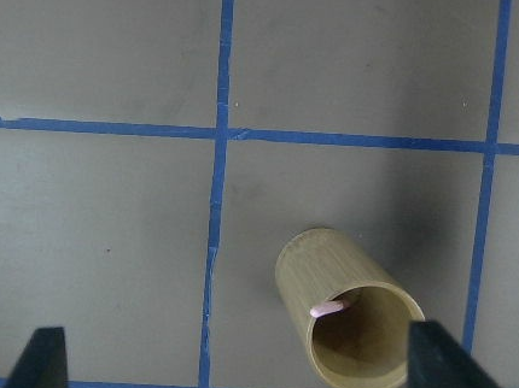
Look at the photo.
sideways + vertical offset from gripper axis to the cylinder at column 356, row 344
11.7 centimeters to the right; 13.9 centimeters down
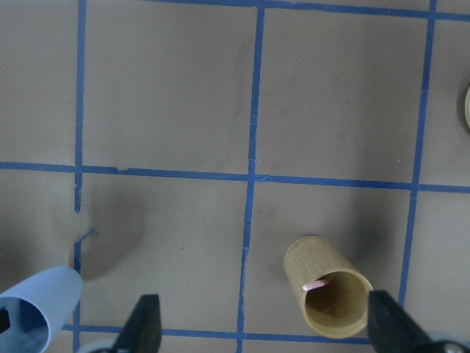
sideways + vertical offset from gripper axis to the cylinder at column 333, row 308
11.2 centimeters to the right; 14.2 centimeters down
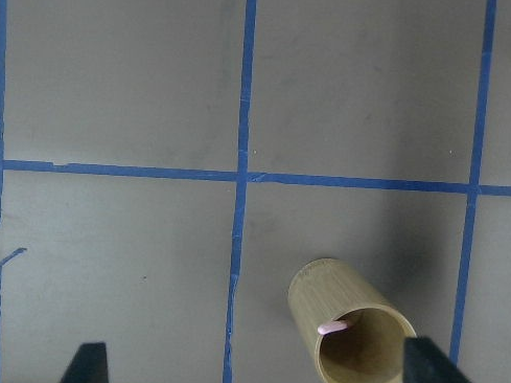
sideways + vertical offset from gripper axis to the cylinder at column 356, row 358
11.6 centimeters to the right; 14.1 centimeters down
